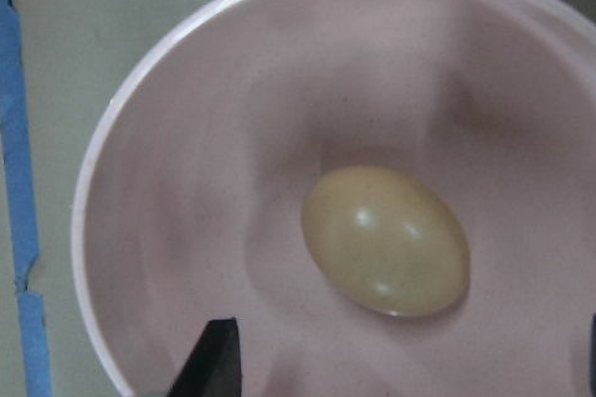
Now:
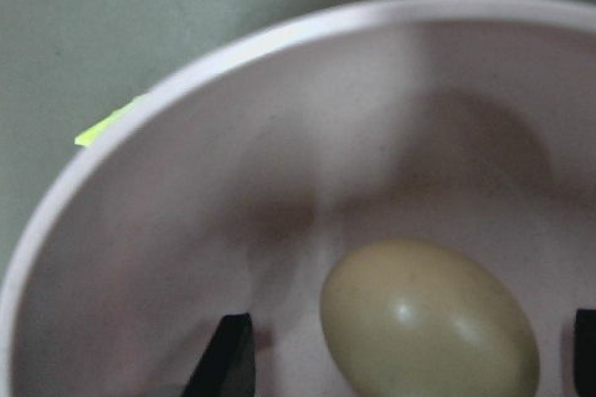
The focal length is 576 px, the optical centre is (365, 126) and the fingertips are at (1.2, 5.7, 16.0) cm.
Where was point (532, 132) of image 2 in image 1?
[455, 79]
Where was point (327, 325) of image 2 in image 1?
[306, 228]
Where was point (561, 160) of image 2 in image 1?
[479, 101]
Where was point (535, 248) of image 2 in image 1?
[467, 175]
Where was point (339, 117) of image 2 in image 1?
[312, 73]
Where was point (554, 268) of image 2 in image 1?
[483, 190]
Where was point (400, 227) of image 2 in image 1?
[365, 163]
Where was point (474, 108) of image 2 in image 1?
[412, 62]
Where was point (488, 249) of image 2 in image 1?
[432, 178]
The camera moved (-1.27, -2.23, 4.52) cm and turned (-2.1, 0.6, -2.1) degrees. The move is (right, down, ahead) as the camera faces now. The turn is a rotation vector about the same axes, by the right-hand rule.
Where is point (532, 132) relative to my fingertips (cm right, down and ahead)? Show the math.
Same point in image 1: (455, 79)
Lens distortion: small
Corrected for the turn = (455, 79) rotated by (2.1, -0.6, 2.1) degrees = (451, 61)
Disparity in x = 451 − 532 = -81 px
Pixels from centre = 451 − 365 = 86 px
Depth = (focal length × move right − pixels from centre × move ahead) / disparity = (576 × (-1.27) − 86 × 4.52) / (-81) = (-731.52 − 388.72) / (-81) = -1120.24 / (-81) = 13.8 cm
Right of the camera = (x − centre x) × depth / focal length = (532 − 365) × 13.8 / 576 = 4.0 cm
Down from the camera = (y − centre y) × depth / focal length = (132 − 126) × 13.8 / 576 = 0.1 cm
Offset = (right, down, depth) − fingertips = (4.0, 0.1, 13.8) − (1.2, 5.7, 16.0) = (2.8, -5.6, -2.2) cm
If I closed now, would that point be between the fingertips? no
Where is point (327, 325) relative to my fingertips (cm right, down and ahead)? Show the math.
Same point in image 1: (306, 228)
Lens distortion: small
Corrected for the turn = (306, 228) rotated by (2.1, -0.6, 2.1) degrees = (297, 204)
Disparity in y = 204 − 325 = -121 px
Pixels from centre = 204 − 126 = 78 px
Depth = (focal length × move down − pixels from centre × move ahead) / disparity = (576 × (-2.23) − 78 × 4.52) / (-121) = (-1284.48 − 352.56) / (-121) = -1637.04 / (-121) = 13.5 cm
Right of the camera = (x − centre x) × depth / focal length = (327 − 365) × 13.5 / 576 = -0.9 cm
Down from the camera = (y − centre y) × depth / focal length = (325 − 126) × 13.5 / 576 = 4.7 cm
Offset = (right, down, depth) − fingertips = (-0.9, 4.7, 13.5) − (1.2, 5.7, 16.0) = (-2.1, -1.0, -2.5) cm
If I closed now, would that point be between the fingertips? maybe
